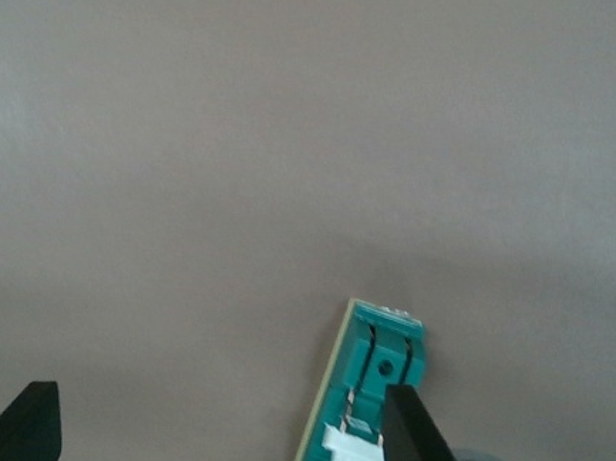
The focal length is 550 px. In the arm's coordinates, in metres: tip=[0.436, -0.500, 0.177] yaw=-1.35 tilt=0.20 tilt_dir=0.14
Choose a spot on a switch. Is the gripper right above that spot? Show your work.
Switch: at (359, 414)
Going straight down, the gripper lands at: (236, 338)
Offset right in the image ≈ 0.068 m
Offset up in the image ≈ -0.039 m
Image right, in the arm's axes = (cos(yaw), sin(yaw)) = (cos(-1.35), sin(-1.35)) = (0.219, -0.976)
Image up, in the arm's axes = (-sin(yaw), cos(yaw)) = (0.976, 0.219)
Move = offset right × image right + offset up × image up = 0.068 × (0.219, -0.976) + (-0.039) × (0.976, 0.219) = (-0.023, -0.075) m
Goal = tip + move = (0.436, -0.500) + (-0.023, -0.075) = (0.413, -0.575) m
Distance to move = √((-0.023)² + (-0.075)²) = 0.078 m
Lined up (within 0.02 m)? 0.078 ≥ 0.02, so no
